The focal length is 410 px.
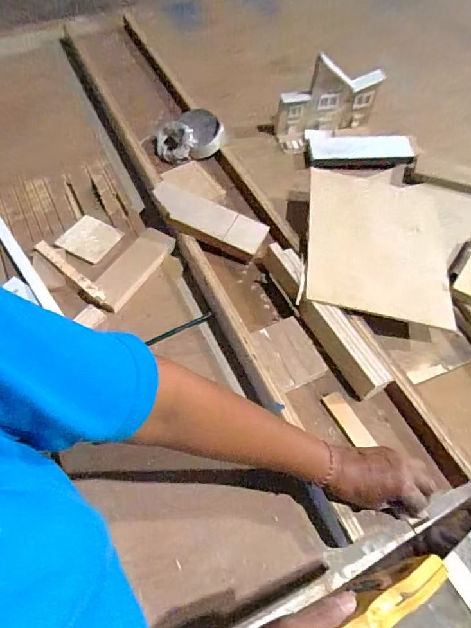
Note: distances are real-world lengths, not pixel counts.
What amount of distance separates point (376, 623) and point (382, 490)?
14.3 centimetres

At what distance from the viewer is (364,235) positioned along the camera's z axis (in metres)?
0.648

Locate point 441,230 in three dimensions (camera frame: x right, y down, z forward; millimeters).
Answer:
(318, -126, 681)

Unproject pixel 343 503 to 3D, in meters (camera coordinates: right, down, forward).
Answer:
(0.113, 0.201, 0.427)

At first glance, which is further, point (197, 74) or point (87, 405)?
point (197, 74)

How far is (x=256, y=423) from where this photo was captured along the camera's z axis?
1.173 feet

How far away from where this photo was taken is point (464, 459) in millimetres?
473

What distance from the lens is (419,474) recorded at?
41.5 centimetres

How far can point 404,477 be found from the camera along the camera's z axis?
402mm

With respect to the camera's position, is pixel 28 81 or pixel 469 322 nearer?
pixel 469 322

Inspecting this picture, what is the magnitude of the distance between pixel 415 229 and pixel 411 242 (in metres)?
0.030

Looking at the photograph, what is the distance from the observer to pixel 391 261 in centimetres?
62.5

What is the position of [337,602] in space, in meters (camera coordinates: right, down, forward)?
(0.071, 0.203, 0.278)

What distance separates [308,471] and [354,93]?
707 mm

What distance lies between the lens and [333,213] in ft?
2.152

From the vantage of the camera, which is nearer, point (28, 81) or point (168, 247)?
point (168, 247)

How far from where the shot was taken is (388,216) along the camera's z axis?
2.245 feet

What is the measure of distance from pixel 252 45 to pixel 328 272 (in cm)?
70.7

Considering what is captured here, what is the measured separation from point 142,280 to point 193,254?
8.7 cm

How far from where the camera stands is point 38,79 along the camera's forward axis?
933 mm

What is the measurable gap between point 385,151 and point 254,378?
52.2 cm

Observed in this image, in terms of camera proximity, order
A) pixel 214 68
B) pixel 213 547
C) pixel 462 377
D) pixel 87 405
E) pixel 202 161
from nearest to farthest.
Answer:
pixel 87 405, pixel 213 547, pixel 462 377, pixel 202 161, pixel 214 68

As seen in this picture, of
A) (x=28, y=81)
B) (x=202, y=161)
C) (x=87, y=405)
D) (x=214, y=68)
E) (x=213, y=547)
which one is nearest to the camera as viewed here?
(x=87, y=405)
